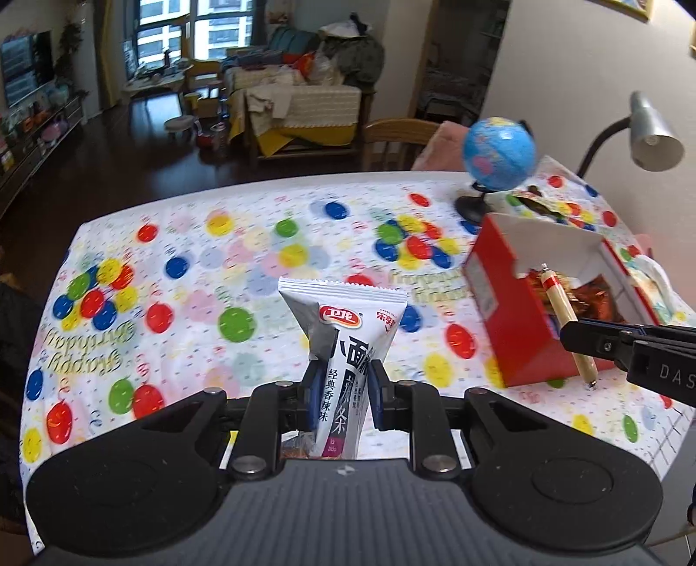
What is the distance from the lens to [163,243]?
448mm

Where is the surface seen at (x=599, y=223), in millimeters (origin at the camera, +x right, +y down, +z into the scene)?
(647, -171, 629)

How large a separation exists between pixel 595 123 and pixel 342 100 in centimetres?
149.7

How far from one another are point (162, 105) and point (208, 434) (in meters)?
4.246

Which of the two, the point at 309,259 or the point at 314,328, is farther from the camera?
the point at 309,259

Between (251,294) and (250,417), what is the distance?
342mm

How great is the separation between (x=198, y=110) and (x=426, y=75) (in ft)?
8.487

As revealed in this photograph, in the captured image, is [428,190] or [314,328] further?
[428,190]

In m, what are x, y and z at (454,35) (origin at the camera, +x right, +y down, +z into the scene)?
(1.557, -3.595, 3.366)

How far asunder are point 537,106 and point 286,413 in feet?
4.169

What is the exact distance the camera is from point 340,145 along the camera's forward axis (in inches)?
79.91

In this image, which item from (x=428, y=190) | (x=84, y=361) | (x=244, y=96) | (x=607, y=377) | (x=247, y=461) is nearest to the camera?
(x=247, y=461)

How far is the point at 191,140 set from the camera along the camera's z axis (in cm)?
235.5

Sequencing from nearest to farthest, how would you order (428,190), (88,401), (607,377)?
(88,401) < (607,377) < (428,190)

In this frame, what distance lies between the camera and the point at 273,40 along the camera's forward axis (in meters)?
3.157

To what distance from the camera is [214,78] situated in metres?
3.405

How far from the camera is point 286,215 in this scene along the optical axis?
0.525 metres

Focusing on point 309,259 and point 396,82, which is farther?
point 396,82

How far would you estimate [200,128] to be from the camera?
2275mm

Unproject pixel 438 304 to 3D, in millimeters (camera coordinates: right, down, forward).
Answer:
(128, 20, 433)

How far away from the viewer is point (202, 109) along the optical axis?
2475 millimetres

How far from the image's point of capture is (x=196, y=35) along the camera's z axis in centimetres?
307.0

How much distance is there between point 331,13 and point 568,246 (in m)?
2.966
